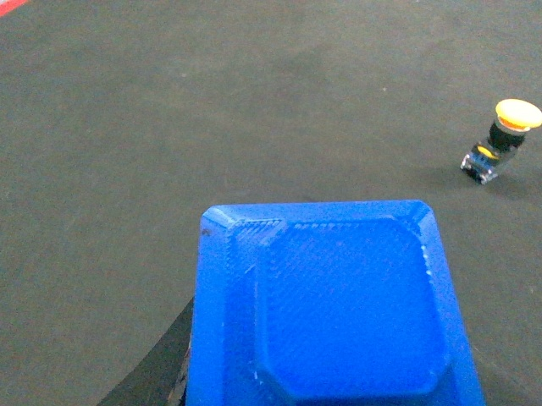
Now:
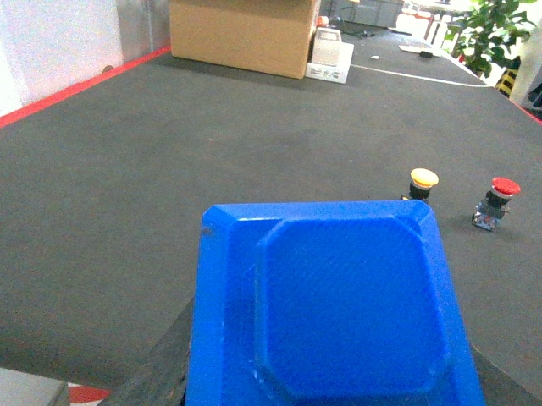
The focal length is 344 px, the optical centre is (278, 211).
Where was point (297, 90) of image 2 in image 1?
out of view
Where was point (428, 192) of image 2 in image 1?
[521, 139]
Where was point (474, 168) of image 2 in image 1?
out of view
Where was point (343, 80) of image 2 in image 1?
out of view
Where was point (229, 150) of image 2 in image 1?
[210, 88]
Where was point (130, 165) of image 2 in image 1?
[67, 128]
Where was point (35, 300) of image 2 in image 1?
out of view
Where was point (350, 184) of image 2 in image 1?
[388, 127]
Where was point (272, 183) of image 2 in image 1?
[275, 136]
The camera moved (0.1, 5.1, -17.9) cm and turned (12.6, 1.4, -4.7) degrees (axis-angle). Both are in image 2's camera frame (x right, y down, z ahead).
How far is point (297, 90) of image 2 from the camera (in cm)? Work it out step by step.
Match in image 1: out of view, so can't triangulate
Depth by eye ≈ 105.4 cm
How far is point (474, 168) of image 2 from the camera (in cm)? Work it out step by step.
Match in image 1: out of view, so can't triangulate
Depth by eye ≈ 75.1 cm
